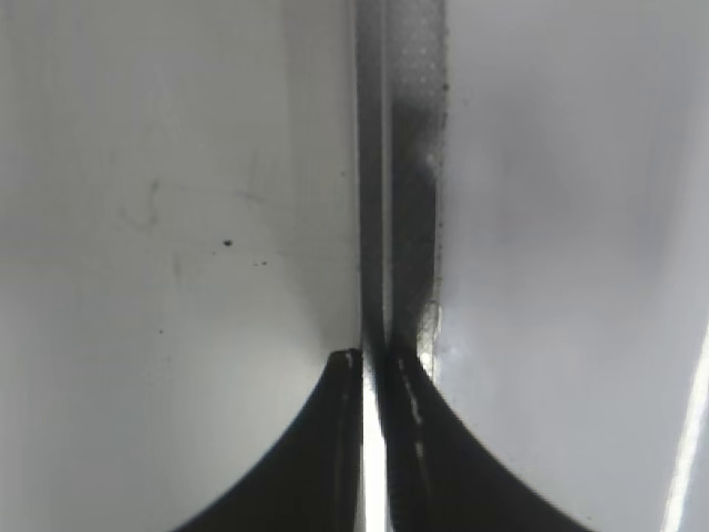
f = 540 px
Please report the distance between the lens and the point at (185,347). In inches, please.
It's roughly 4.8 inches from the lens.

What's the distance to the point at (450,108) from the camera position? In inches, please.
Roughly 4.0 inches.

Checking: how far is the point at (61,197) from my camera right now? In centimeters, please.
11.1 centimeters or so.

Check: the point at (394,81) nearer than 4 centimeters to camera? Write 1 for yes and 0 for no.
0

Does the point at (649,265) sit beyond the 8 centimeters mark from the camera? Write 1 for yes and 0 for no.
1

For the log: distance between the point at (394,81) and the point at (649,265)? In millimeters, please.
It comes to 65 millimeters.

